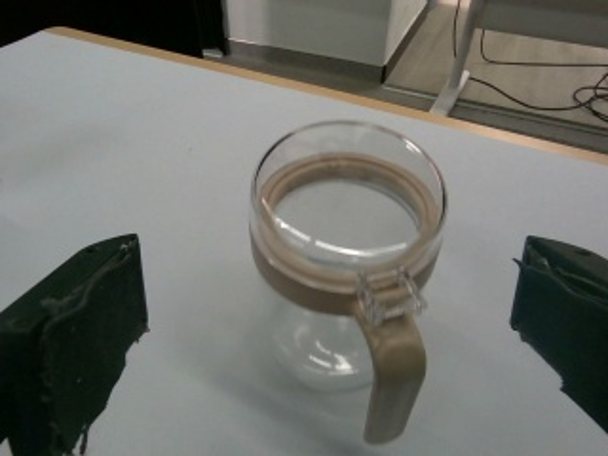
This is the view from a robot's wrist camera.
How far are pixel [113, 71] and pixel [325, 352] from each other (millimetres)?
403
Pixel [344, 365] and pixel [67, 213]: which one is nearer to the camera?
pixel [344, 365]
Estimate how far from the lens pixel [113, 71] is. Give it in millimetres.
456
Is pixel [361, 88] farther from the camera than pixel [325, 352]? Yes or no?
yes
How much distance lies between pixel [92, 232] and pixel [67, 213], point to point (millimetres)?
32
